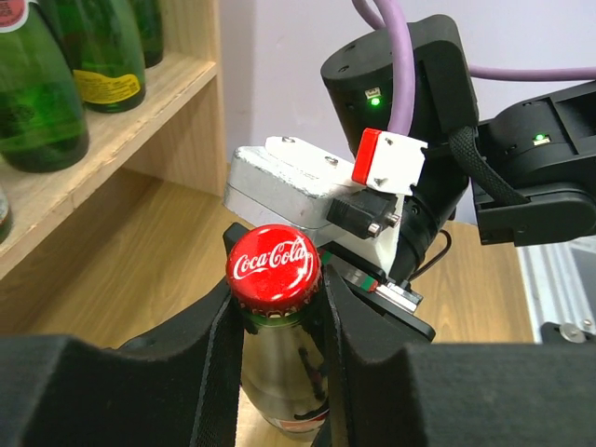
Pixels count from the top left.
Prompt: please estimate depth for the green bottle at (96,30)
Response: I'd say 27.9 centimeters.

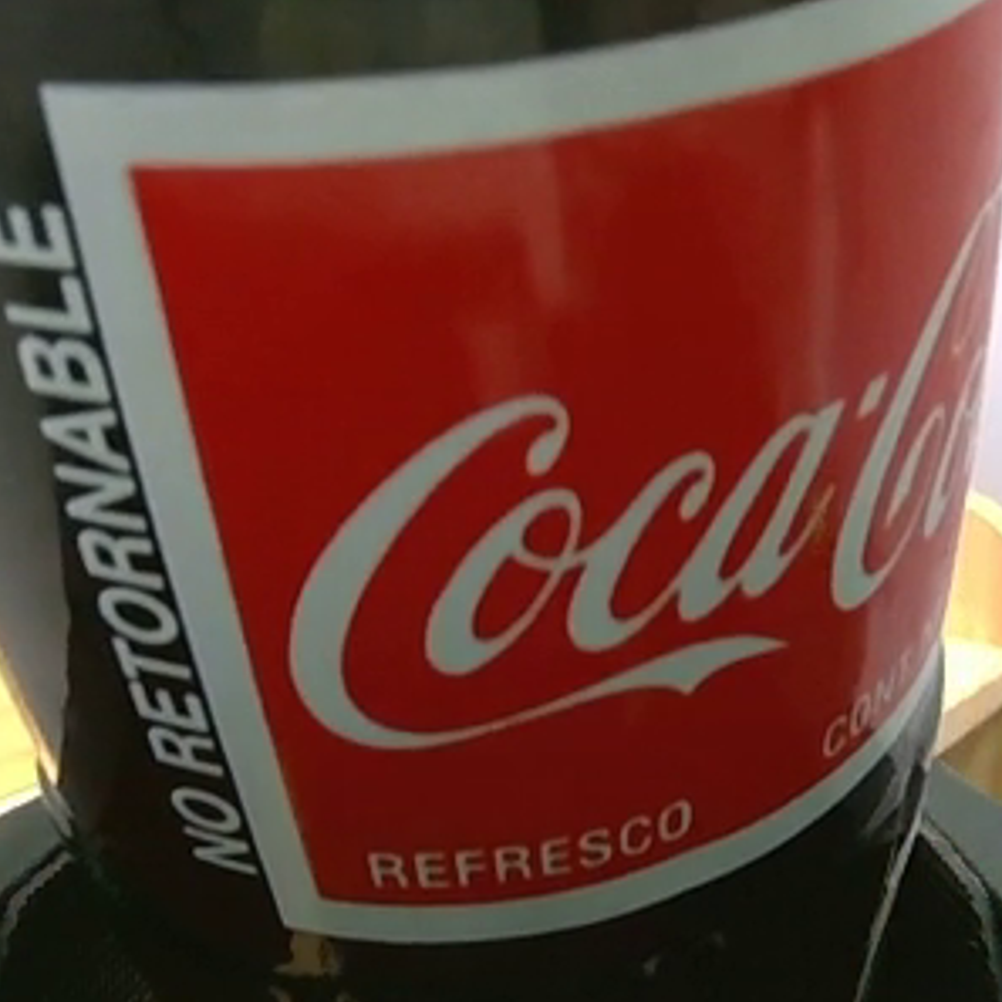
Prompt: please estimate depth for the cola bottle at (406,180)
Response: I'd say 5.3 centimeters.

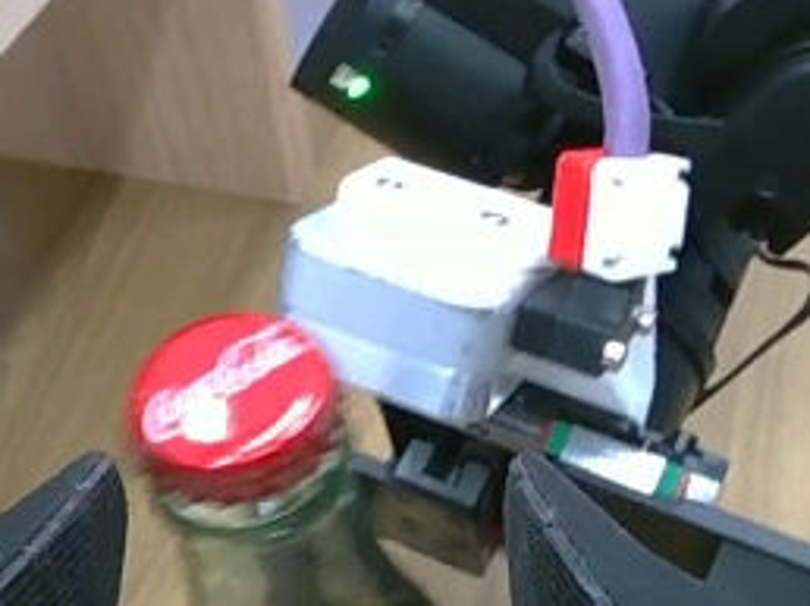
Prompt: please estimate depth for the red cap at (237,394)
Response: I'd say 14.9 centimeters.

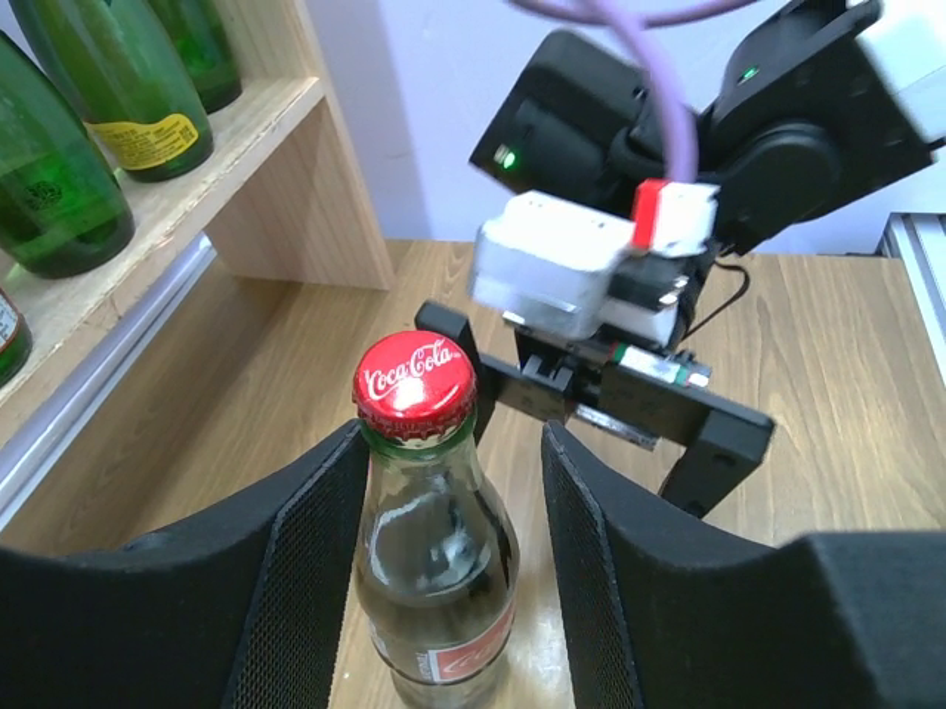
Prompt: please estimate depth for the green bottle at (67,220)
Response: I'd say 28.2 centimeters.

